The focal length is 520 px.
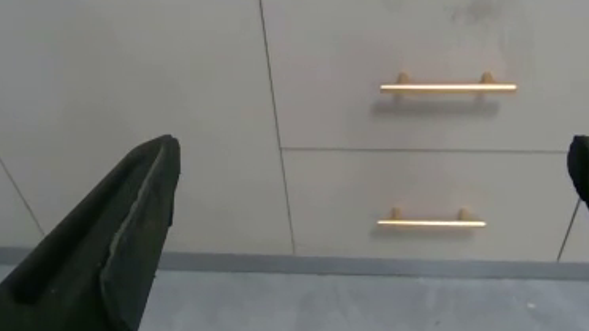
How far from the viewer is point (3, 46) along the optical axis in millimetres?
635

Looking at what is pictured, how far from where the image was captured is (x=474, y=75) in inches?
23.51

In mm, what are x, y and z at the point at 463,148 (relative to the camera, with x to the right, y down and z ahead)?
(226, -23, 674)

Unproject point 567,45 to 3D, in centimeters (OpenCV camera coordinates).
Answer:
(30.9, -13.6, 55.9)

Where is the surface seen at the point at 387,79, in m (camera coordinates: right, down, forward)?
(0.113, -0.103, 0.615)

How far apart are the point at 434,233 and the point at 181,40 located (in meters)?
0.47

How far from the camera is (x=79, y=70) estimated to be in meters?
0.65

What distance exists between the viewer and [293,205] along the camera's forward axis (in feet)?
2.56

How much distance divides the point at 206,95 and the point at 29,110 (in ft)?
0.78

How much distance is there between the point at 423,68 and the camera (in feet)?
1.97

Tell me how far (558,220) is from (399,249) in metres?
0.25

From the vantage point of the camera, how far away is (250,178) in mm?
750

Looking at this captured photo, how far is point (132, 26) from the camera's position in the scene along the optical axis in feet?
1.97

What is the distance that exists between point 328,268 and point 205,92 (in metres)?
0.37

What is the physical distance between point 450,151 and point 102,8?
45.7cm

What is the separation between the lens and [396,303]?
0.79 meters

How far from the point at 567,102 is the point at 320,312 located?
0.46 m

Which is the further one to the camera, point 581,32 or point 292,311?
point 292,311

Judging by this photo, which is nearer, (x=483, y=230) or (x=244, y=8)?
(x=244, y=8)

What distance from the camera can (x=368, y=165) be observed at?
71.2 cm

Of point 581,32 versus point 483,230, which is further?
point 483,230
